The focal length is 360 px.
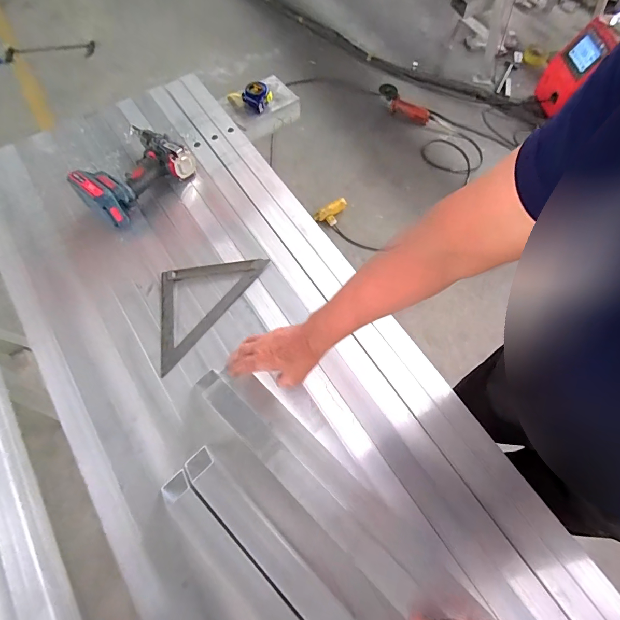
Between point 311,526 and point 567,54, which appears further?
point 567,54

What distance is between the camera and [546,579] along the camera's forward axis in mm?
455

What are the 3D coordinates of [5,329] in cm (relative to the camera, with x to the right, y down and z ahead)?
(-88.8, 6.4, 112.0)

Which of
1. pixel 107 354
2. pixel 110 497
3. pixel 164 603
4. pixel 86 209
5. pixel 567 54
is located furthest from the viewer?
pixel 567 54

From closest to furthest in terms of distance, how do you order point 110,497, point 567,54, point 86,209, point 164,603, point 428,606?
point 428,606 → point 164,603 → point 110,497 → point 86,209 → point 567,54

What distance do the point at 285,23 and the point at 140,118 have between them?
164.9 centimetres

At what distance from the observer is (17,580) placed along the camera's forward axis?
485 mm

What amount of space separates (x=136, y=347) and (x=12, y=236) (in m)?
0.375

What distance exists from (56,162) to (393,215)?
3.866 feet

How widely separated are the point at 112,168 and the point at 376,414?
769 millimetres

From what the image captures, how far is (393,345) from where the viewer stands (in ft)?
2.065

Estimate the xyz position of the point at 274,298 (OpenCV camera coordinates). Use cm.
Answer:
(-6.4, -1.9, 68.4)

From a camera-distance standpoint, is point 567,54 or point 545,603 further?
point 567,54

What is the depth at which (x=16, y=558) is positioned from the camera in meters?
0.502

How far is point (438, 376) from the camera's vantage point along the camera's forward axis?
603mm

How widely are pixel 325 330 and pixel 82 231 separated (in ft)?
1.964

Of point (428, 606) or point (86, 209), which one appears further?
point (86, 209)

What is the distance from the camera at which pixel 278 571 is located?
45.9 cm

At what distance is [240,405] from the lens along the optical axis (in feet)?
1.833

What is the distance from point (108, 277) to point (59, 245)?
0.431 ft

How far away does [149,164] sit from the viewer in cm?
78.7

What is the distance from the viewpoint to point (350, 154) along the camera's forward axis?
5.625 feet

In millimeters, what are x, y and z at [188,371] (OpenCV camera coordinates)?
(-207, 111, 630)
